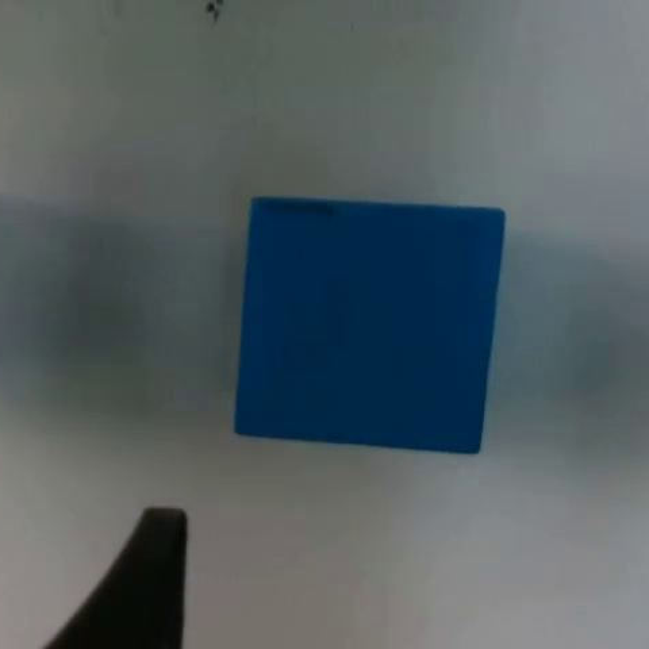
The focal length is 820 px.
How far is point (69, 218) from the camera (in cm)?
22.1
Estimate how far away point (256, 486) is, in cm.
22.3
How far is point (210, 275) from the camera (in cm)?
21.8
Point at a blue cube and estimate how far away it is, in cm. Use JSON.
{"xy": [369, 322], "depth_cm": 16.4}
